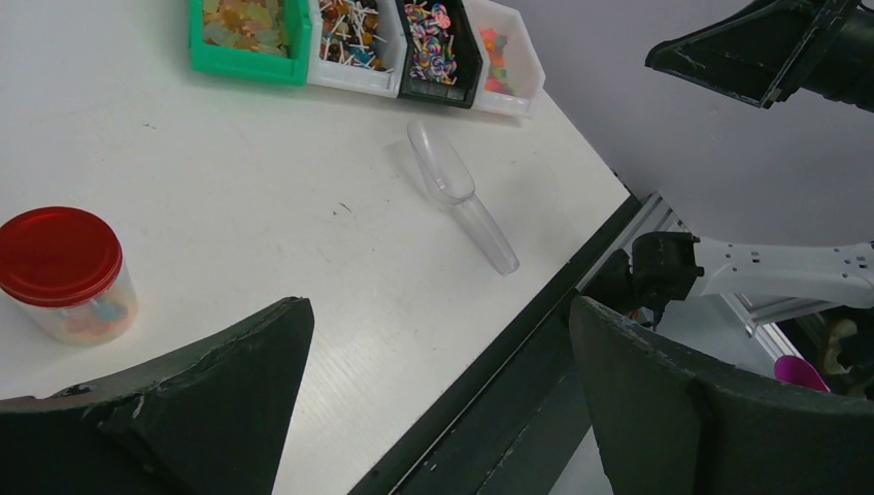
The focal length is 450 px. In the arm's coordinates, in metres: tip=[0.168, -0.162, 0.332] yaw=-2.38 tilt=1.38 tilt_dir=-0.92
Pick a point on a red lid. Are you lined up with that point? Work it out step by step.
Red lid: pixel (59, 242)
Spot straight below the gripper: (262, 415)
Gap right in the image ≈ -0.157 m
Gap up in the image ≈ 0.078 m
Image right, in the arm's axes = (cos(yaw), sin(yaw)) = (cos(-2.38), sin(-2.38)) = (-0.724, -0.690)
Image up, in the arm's axes = (-sin(yaw), cos(yaw)) = (0.690, -0.724)
Move = gap right × image right + gap up × image up = -0.157 × (-0.724, -0.690) + 0.078 × (0.690, -0.724) = (0.167, 0.052) m
New position = tip + move = (0.168, -0.162) + (0.167, 0.052) = (0.335, -0.110) m
Distance to move = √(0.167² + 0.052²) = 0.175 m
Lined up (within 0.02 m)? 0.175 ≥ 0.02, so no
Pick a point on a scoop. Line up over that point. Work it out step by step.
Scoop: pixel (450, 185)
Spot straight below the gripper: (262, 415)
Gap right in the image ≈ 0.170 m
Gap up in the image ≈ 0.284 m
Image right, in the arm's axes = (cos(yaw), sin(yaw)) = (cos(-2.38), sin(-2.38)) = (-0.724, -0.690)
Image up, in the arm's axes = (-sin(yaw), cos(yaw)) = (0.690, -0.724)
Move = gap right × image right + gap up × image up = 0.170 × (-0.724, -0.690) + 0.284 × (0.690, -0.724) = (0.073, -0.323) m
New position = tip + move = (0.168, -0.162) + (0.073, -0.323) = (0.241, -0.485) m
Distance to move = √(0.073² + (-0.323)²) = 0.331 m
Lined up already (within 0.02 m)? 0.331 ≥ 0.02, so no
